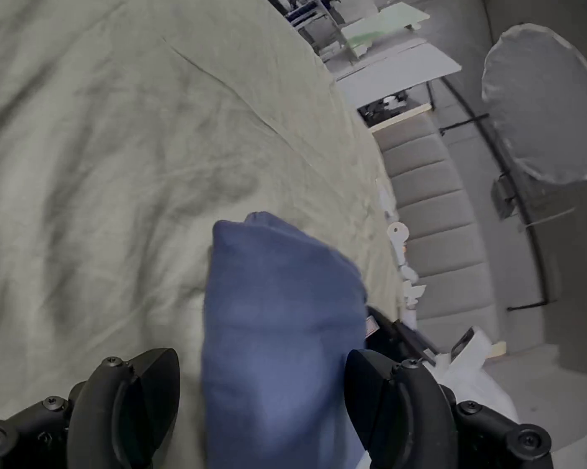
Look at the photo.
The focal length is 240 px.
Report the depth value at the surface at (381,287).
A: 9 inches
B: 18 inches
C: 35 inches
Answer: B
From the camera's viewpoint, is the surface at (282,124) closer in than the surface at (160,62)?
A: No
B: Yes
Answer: A
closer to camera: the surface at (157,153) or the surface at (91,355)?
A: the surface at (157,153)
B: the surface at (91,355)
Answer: B
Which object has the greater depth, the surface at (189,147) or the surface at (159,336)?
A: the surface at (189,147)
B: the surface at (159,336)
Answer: A
